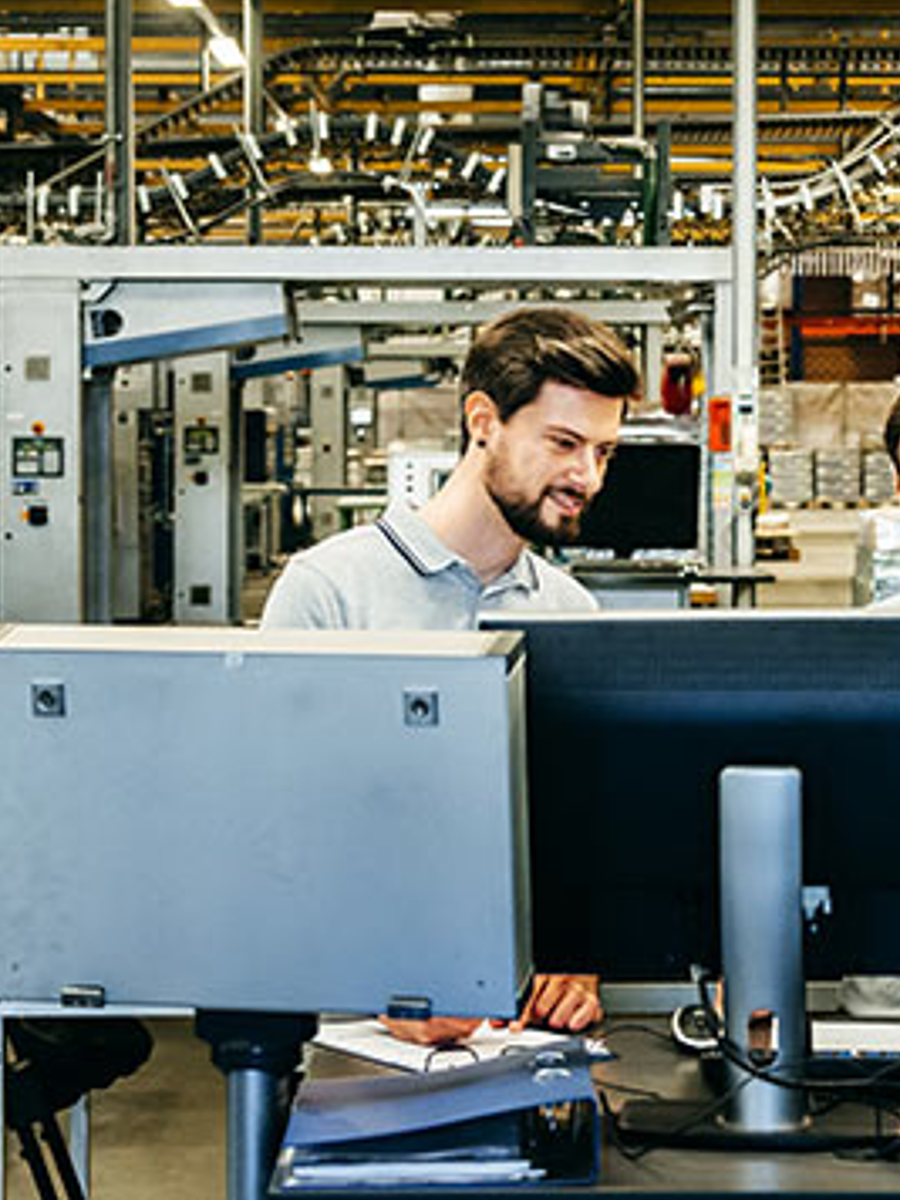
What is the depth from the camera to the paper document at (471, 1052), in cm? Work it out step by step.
Opposite edges: (313, 1041), (608, 1059)
True span across the view ≈ 33.1 cm
Span in the image = √((608 - 313)² + (1059 - 1041)²) = 296 px
Focal length ≈ 1900 px
Depth = focal length × true span / span in the image = 1900 × 33.1 / 296 = 212.5 cm
